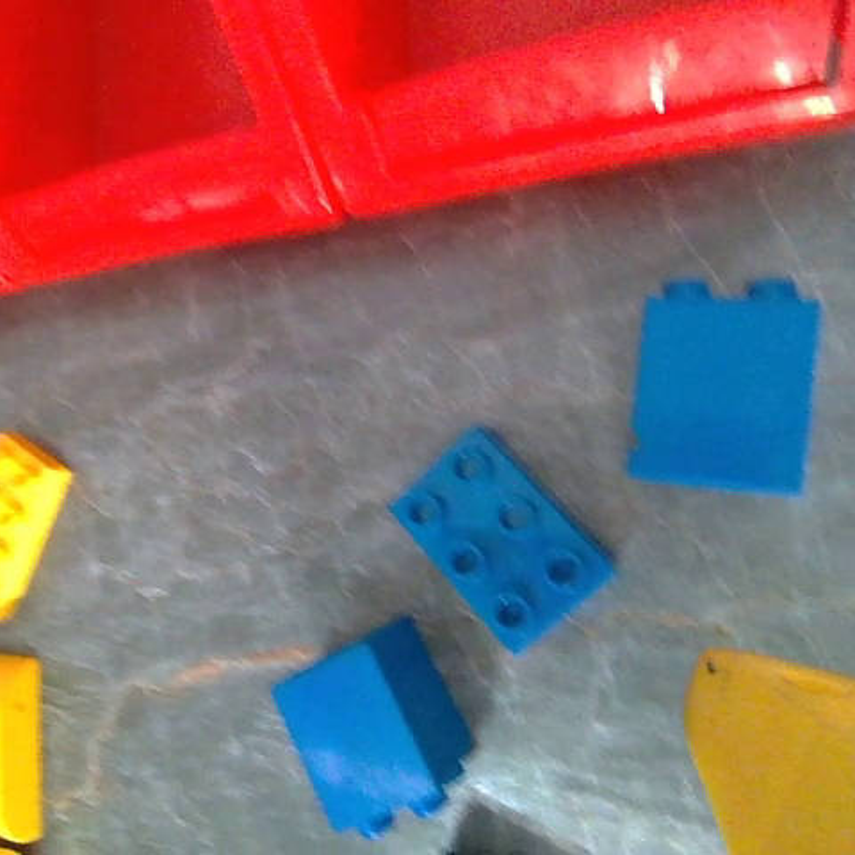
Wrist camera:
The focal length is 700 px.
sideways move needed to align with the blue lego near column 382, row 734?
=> right 1.1 centimeters
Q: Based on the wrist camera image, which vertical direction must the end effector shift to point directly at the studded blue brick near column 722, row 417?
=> up
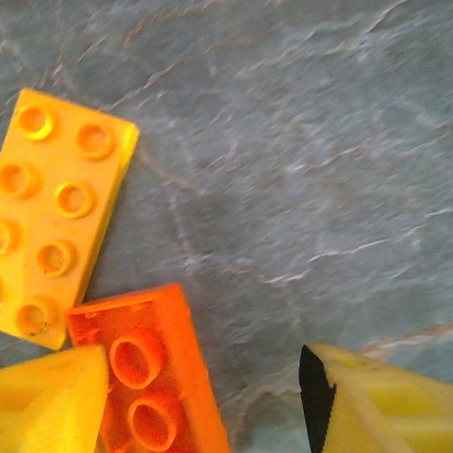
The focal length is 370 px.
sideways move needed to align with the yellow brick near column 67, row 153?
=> left 3.4 centimeters
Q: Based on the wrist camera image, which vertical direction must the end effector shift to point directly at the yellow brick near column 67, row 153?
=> up
